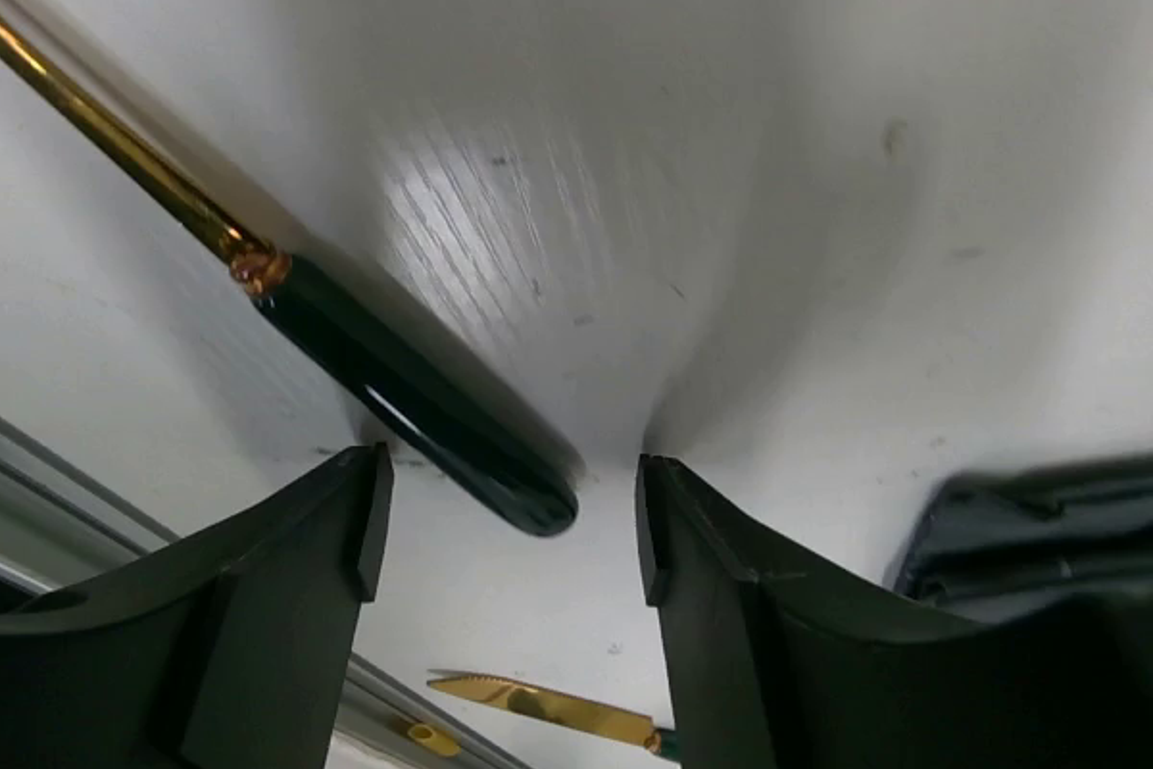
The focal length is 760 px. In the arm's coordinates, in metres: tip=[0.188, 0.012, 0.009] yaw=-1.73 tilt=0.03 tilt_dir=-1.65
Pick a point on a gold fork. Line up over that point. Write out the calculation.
Gold fork: at (425, 423)
Spot straight below the gripper: (507, 468)
Gap right in the picture ≈ -0.013 m
Gap up in the picture ≈ 0.020 m
Picture right, in the arm's axes = (cos(yaw), sin(yaw)) = (cos(-1.73), sin(-1.73)) = (-0.159, -0.987)
Picture up, in the arm's axes = (-sin(yaw), cos(yaw)) = (0.987, -0.159)
Move = gap right × picture right + gap up × picture up = -0.013 × (-0.159, -0.987) + 0.020 × (0.987, -0.159) = (0.022, 0.010) m
Target = tip + move = (0.188, 0.012) + (0.022, 0.010) = (0.210, 0.022) m
Length of the move = √(0.022² + 0.010²) = 0.024 m
Lined up to begin with (within 0.02 m)? 0.024 ≥ 0.02, so no
